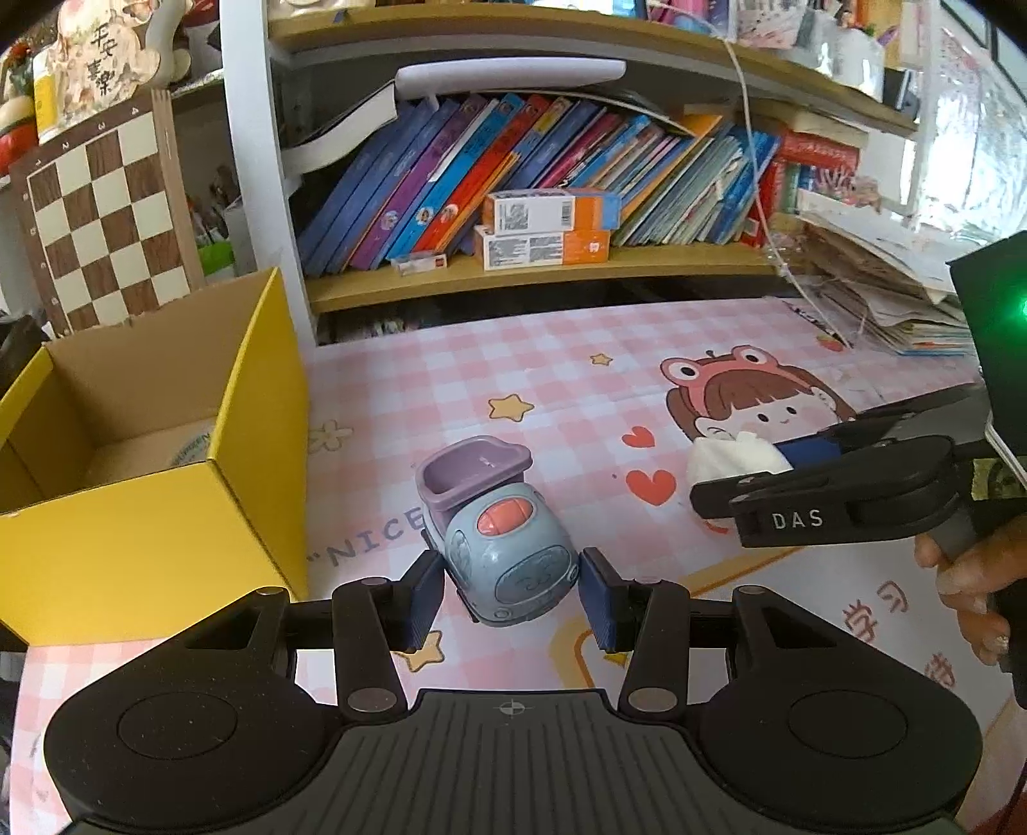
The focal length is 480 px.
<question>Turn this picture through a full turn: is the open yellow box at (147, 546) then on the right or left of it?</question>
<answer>left</answer>
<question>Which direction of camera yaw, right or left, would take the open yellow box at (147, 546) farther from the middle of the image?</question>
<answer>right</answer>
